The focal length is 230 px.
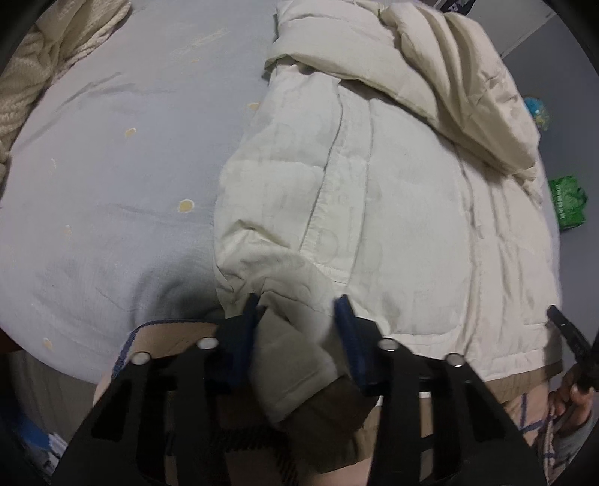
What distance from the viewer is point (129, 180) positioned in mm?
162

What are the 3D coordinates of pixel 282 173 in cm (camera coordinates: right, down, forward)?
(-1.1, -4.6, 14.7)

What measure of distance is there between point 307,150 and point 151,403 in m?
0.166

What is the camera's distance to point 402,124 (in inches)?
8.04

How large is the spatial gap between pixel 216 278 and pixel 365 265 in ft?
0.316

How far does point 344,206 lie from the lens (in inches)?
6.21

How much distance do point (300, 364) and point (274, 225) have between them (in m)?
0.084

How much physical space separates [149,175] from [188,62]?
16.8cm

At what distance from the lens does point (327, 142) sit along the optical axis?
0.161 metres

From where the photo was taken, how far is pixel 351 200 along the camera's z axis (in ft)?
0.525

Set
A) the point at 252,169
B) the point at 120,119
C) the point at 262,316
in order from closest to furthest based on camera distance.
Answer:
1. the point at 262,316
2. the point at 252,169
3. the point at 120,119

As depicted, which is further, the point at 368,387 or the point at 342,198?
the point at 342,198

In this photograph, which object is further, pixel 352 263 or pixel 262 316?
pixel 352 263

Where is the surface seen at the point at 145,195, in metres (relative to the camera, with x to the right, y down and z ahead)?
(-0.132, -0.041, 0.163)

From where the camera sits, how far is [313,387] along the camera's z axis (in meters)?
0.075

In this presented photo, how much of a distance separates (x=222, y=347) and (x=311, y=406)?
4.1 centimetres

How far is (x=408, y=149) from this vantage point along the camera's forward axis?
0.629 feet

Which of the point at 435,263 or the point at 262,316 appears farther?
the point at 435,263

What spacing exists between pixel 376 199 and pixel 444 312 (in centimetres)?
10.6

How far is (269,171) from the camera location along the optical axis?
146 millimetres

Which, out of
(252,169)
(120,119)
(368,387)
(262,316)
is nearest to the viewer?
(368,387)

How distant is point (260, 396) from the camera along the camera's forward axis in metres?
0.075

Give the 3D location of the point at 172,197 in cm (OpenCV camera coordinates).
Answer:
(-10.5, -3.8, 16.8)
